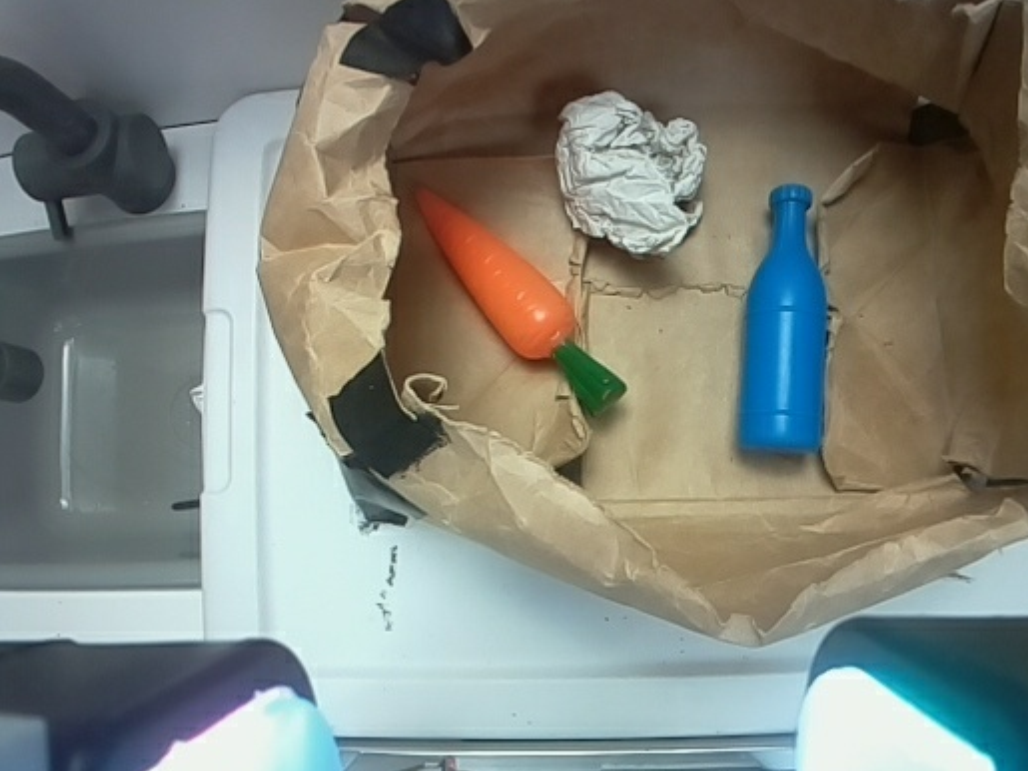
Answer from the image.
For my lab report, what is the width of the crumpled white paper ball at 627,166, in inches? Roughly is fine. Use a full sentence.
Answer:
The true width of the crumpled white paper ball at 627,166 is 2 in.
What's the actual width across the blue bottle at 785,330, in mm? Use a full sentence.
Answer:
Side to side, the width of the blue bottle at 785,330 is about 31 mm.
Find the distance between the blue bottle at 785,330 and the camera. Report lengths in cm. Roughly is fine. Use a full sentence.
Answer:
From the lens, the blue bottle at 785,330 is about 25 cm away.
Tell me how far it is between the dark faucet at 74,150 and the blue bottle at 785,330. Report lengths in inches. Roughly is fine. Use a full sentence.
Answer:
The 3D distance between the dark faucet at 74,150 and the blue bottle at 785,330 comes to 13 in.
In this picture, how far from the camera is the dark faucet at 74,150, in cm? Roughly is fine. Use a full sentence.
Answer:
The estimated depth of the dark faucet at 74,150 from the camera is 28 cm.
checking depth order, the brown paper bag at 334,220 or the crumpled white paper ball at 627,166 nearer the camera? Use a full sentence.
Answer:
In the depth comparison of the brown paper bag at 334,220 and the crumpled white paper ball at 627,166, the closer one is the brown paper bag.
